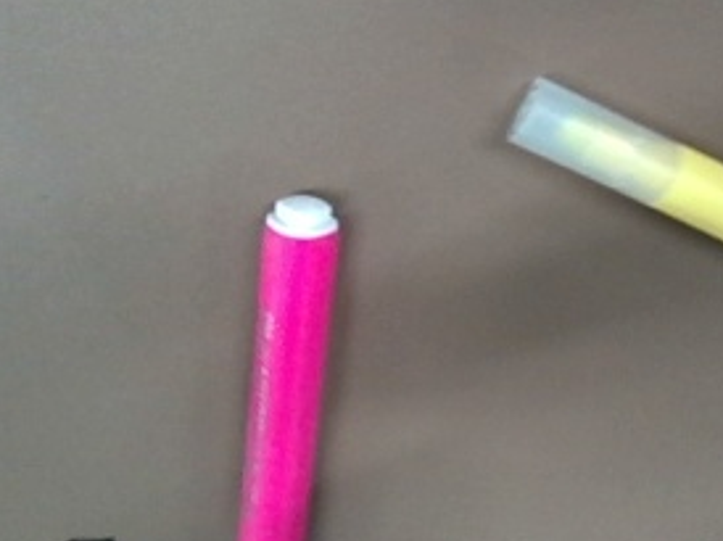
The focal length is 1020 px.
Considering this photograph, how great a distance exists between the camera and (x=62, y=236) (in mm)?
237

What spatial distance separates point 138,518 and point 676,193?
0.497ft

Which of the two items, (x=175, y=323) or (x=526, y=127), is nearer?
(x=526, y=127)

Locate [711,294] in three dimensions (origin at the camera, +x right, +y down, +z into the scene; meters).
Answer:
(0.083, 0.006, 0.237)

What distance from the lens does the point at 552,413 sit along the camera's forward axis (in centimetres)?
24.9

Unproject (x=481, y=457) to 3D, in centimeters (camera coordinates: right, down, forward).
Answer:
(3.0, 4.6, 25.4)

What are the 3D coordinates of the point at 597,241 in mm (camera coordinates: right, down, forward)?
(55, -7, 233)

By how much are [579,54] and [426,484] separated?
4.41 inches

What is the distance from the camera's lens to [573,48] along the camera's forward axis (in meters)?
0.218

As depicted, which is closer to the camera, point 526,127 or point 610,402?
point 526,127

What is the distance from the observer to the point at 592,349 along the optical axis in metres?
0.243

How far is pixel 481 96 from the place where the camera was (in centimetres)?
22.2

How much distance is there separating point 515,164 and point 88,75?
0.094m

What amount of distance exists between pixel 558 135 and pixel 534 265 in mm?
33

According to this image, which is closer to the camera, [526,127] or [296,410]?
[526,127]

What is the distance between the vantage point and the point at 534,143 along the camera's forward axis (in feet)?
0.727

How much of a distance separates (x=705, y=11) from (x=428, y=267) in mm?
85

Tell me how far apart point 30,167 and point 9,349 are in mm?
44

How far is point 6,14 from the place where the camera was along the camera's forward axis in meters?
0.220

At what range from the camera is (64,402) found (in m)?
0.252

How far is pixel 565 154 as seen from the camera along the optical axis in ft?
0.723
